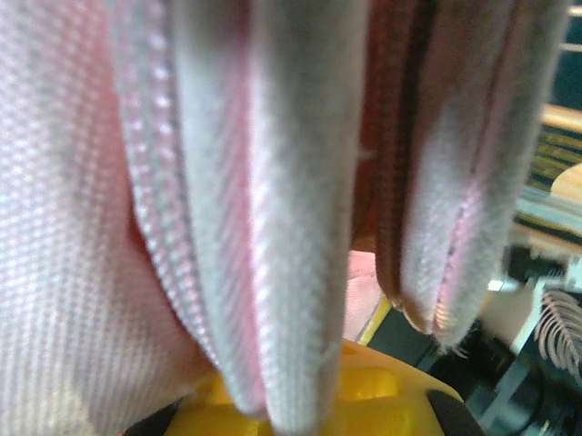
1. What's the depth to point (x=404, y=338) (inches)?
8.9
2. When you look at this picture and think about how far things are from the camera, which would you say is nearer, point (x=490, y=320) or point (x=565, y=356)?
point (x=490, y=320)
3. Depth comparison between point (x=526, y=323) and point (x=565, y=115): which is farther?
point (x=565, y=115)
